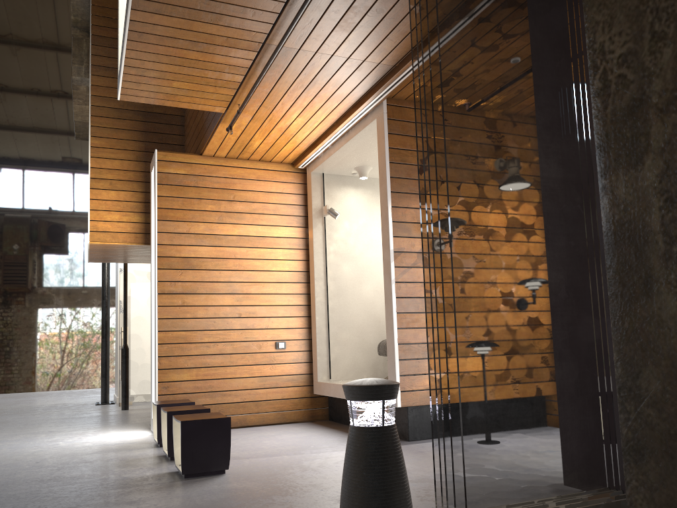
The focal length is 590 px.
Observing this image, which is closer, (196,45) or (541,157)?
(541,157)

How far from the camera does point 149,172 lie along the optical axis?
24.8 feet

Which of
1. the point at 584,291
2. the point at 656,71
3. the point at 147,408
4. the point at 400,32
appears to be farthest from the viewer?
the point at 147,408

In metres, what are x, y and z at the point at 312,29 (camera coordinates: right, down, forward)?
(-0.18, -1.79, 4.13)

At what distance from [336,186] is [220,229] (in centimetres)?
148

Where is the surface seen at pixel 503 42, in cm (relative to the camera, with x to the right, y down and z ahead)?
(75, -109, 266)

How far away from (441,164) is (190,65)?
282 centimetres

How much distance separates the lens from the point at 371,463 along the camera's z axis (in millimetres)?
2576

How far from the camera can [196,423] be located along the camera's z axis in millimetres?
3986

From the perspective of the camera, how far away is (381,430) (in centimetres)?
262

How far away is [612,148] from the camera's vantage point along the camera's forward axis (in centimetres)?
68

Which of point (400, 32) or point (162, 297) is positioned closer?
point (400, 32)

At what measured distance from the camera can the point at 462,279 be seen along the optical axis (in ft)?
7.95

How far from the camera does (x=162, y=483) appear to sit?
3839 mm

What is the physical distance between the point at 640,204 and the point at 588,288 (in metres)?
2.21

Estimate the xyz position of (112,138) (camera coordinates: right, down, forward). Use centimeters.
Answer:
(-286, -184, 743)

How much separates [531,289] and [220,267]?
4.56 metres

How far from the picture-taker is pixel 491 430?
7.85 ft

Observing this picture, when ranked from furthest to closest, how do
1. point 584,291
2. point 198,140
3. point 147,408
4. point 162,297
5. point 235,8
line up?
point 147,408, point 198,140, point 162,297, point 235,8, point 584,291

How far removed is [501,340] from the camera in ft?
8.09

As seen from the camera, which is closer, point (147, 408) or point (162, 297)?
point (162, 297)

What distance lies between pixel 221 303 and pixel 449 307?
4423 millimetres

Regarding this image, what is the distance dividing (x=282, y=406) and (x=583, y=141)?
4.75 meters
